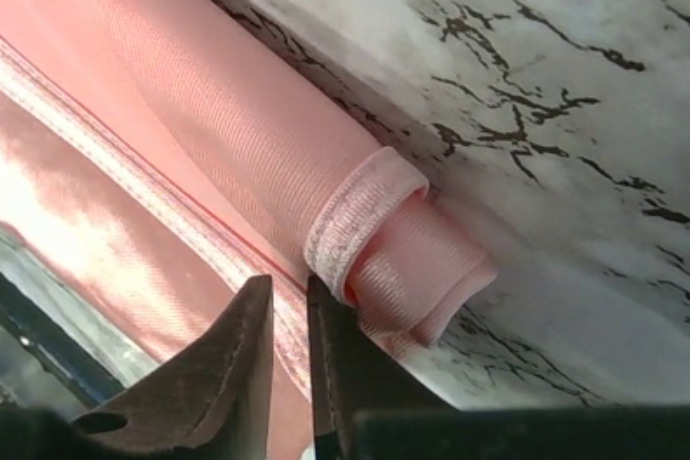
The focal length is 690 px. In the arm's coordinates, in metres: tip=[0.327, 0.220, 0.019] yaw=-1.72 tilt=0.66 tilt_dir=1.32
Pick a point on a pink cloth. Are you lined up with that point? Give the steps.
Pink cloth: pixel (54, 68)
Where the gripper would land, going straight down: (292, 292)
Offset right in the image ≈ -0.070 m
Offset up in the image ≈ 0.029 m
Image right, in the arm's axes = (cos(yaw), sin(yaw)) = (cos(-1.72), sin(-1.72)) = (-0.149, -0.989)
Image up, in the arm's axes = (-sin(yaw), cos(yaw)) = (0.989, -0.149)
Move = offset right * image right + offset up * image up = -0.070 * (-0.149, -0.989) + 0.029 * (0.989, -0.149) = (0.039, 0.065) m
Goal = tip + move = (0.327, 0.220) + (0.039, 0.065) = (0.366, 0.285) m
Distance to move = sqrt(0.039^2 + 0.065^2) = 0.076 m
Lined up (within 0.02 m)? 0.076 >= 0.02, so no
